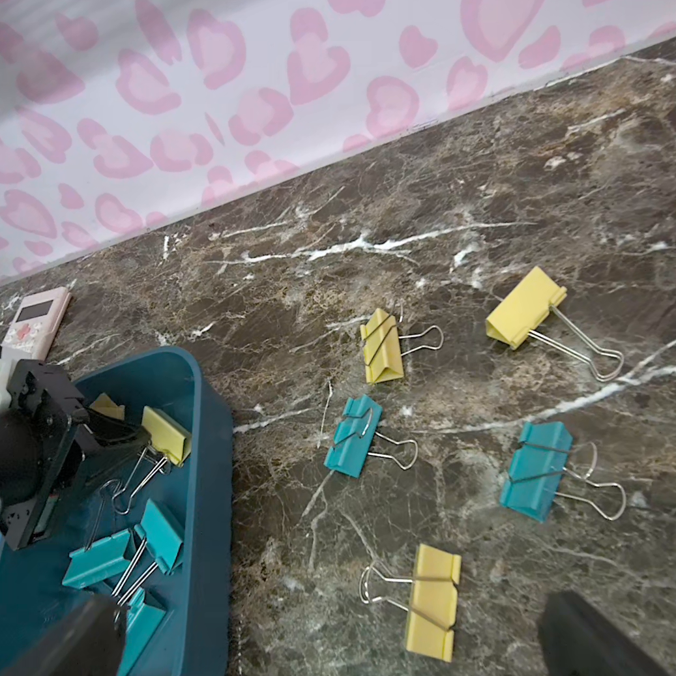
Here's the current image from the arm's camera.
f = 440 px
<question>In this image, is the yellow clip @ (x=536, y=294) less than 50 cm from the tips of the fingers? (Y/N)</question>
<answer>Y</answer>
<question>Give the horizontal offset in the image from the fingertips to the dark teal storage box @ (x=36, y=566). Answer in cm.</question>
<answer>21.5 cm left</answer>
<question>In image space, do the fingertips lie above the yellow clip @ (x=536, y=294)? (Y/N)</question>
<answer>N</answer>
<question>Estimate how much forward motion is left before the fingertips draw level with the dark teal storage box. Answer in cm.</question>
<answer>~16.5 cm</answer>
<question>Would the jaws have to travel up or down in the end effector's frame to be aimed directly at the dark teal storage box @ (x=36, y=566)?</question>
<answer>down</answer>
